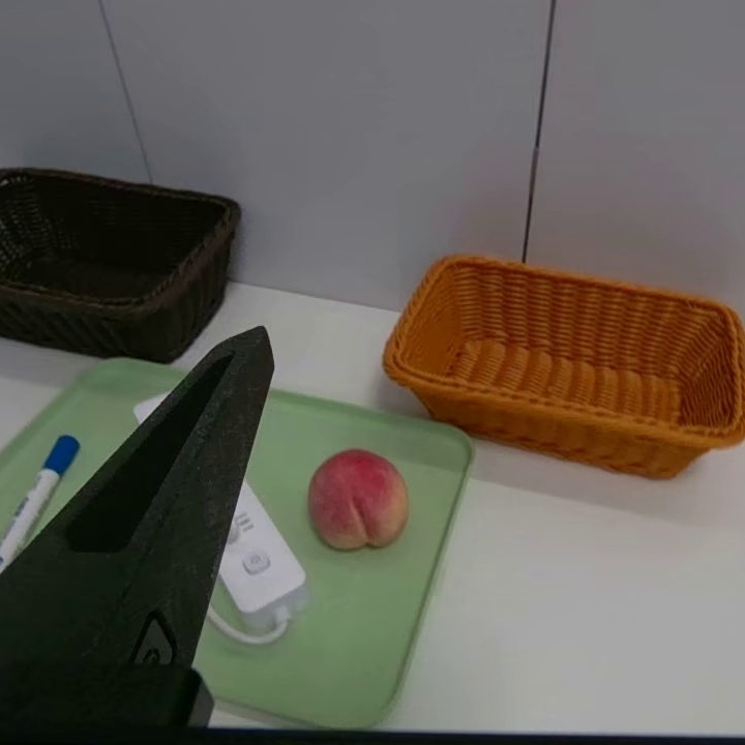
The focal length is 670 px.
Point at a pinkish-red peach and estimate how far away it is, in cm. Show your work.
Position in the image: (359, 489)
Edge pixels: (353, 449), (362, 547)
Size in the image = sqrt((362 - 353)^2 + (547 - 449)^2) = 98 px
Actual size ≈ 7.0 cm
Distance from the camera = focal length * actual size / size in the image = 670 * 7.0 / 98 = 47.9 cm
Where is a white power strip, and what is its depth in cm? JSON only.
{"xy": [262, 572], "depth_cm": 44.8}
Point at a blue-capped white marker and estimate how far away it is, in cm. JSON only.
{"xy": [64, 448], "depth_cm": 54.7}
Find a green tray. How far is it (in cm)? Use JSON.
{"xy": [322, 679], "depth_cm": 42.7}
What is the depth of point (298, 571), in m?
0.45
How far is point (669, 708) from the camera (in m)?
0.42
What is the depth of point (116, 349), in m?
0.64
